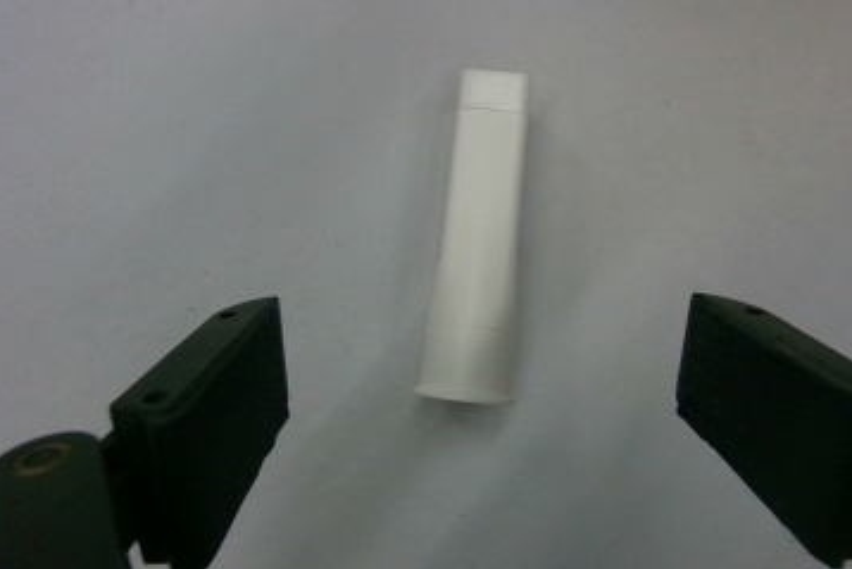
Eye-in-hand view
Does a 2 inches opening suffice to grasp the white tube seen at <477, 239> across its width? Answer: Yes
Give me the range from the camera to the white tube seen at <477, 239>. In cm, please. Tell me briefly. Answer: In camera coordinates, the white tube seen at <477, 239> has a depth of 14.3 centimeters.
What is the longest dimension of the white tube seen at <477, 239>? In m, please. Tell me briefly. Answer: The estimated length of the white tube seen at <477, 239> is 0.095 meters.
